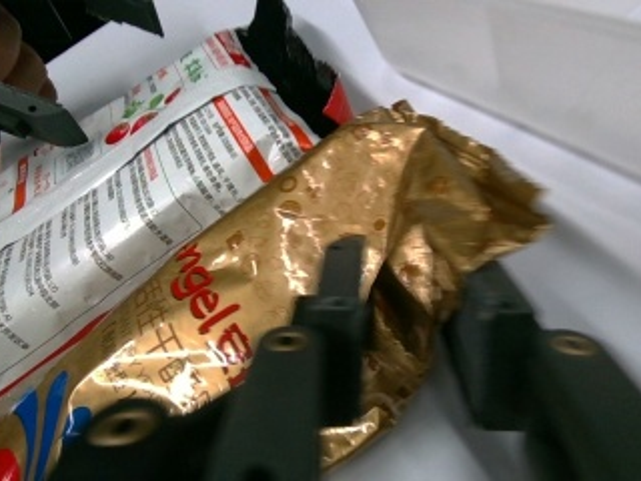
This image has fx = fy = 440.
**Estimate how far the gold foil packet at (321, 229) lies from the spot at pixel (341, 195) in the physical scene. Reply in plain English.**
About 0.9 centimeters apart.

**If I'm looking through this camera, how far away is the gold foil packet at (321, 229)? Reply in plain English.**
About 9.3 centimeters from the camera.

**Compared to the spot at pixel (599, 321), how much farther from the lens is the spot at pixel (449, 23)? Reply in plain English.**
3.0 centimeters, approximately.

**Let me know the depth of the spot at pixel (341, 195). Reply in plain English.**
Maybe 9.4 centimeters.

**What depth does the camera see the spot at pixel (559, 299) at? Reply in plain English.**
Estimated at 10.9 centimeters.

